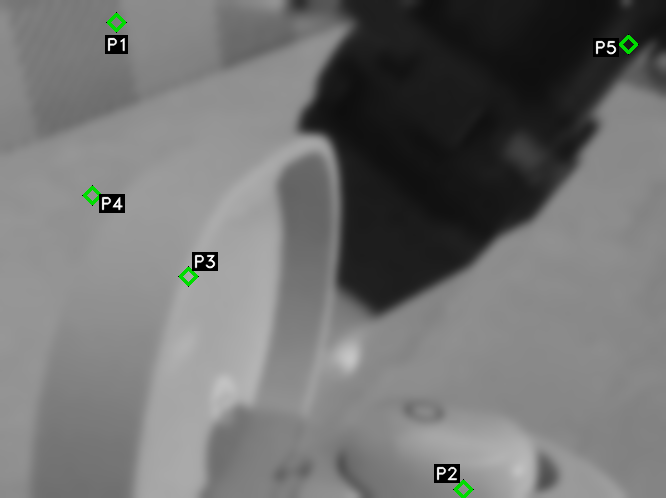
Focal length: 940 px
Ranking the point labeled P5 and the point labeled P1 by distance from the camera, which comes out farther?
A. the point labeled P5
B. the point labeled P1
B. the point labeled P1
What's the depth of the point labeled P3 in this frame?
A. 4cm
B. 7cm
B. 7cm
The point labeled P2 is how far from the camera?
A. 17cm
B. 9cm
B. 9cm
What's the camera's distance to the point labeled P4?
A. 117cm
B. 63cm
B. 63cm
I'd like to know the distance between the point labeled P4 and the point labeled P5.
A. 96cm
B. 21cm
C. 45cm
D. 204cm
C. 45cm
